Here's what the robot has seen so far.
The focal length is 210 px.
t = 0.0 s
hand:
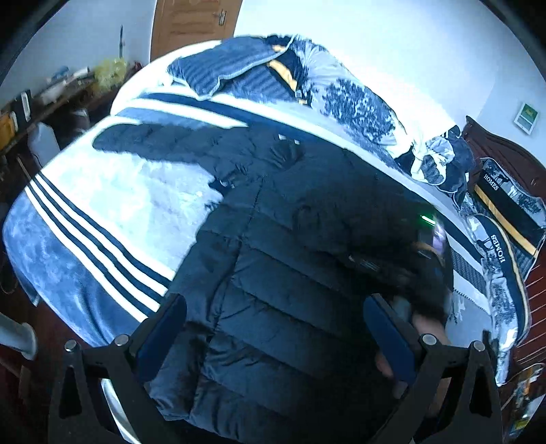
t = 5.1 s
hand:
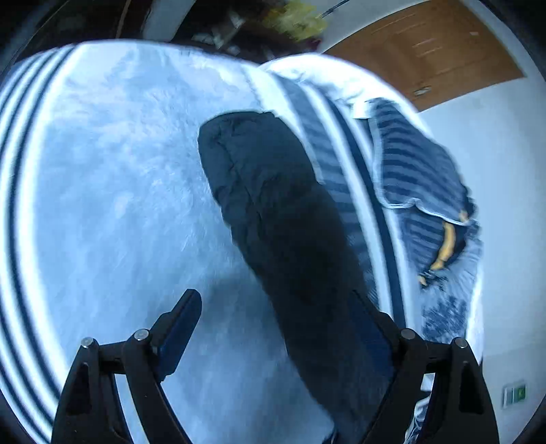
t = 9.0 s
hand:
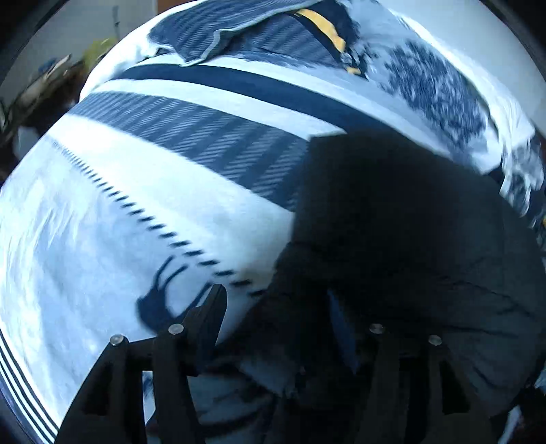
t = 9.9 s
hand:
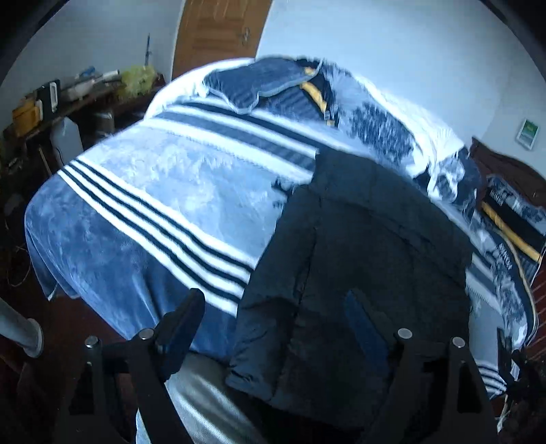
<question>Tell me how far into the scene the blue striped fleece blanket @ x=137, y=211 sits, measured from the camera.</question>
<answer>About 10.7 in.</answer>
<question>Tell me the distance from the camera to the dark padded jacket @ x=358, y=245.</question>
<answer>11.4 in, roughly.</answer>
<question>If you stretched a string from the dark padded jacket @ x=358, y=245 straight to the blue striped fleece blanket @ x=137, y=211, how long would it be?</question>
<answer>~13.4 in</answer>
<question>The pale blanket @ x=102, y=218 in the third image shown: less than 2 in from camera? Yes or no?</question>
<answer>no</answer>
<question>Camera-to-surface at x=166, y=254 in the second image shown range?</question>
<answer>The depth is 4.0 in.</answer>
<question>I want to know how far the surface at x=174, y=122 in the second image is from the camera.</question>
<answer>About 4.8 in.</answer>
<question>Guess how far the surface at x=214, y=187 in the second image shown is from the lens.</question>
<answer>About 5.4 in from the camera.</answer>
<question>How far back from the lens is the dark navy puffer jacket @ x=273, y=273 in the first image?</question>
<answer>Its depth is about 11.6 in.</answer>
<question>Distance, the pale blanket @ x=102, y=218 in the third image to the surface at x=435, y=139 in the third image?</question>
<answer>The distance is about 21.7 in.</answer>
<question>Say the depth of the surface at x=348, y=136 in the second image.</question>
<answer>16.4 in or so.</answer>
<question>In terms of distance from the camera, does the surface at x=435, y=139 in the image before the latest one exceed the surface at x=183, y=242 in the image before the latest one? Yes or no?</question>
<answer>yes</answer>
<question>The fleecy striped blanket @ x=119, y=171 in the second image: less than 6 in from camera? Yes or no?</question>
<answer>yes</answer>
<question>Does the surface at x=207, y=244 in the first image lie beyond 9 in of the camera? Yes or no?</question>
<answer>yes</answer>
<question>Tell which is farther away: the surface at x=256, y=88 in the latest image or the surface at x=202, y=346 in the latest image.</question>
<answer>The surface at x=256, y=88 in the latest image, it's more distant.</answer>
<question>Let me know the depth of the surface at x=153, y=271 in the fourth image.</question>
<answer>Somewhere near 8.6 in.</answer>
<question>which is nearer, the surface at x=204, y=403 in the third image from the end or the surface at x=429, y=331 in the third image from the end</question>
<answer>The closer one is the surface at x=204, y=403 in the third image from the end.</answer>
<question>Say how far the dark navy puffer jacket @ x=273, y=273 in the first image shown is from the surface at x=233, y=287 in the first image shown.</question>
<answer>Approximately 2.3 in.</answer>
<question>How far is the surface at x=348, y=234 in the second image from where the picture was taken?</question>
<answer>Roughly 11.0 in from the viewpoint.</answer>
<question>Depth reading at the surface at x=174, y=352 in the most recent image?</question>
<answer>2.7 in, roughly.</answer>
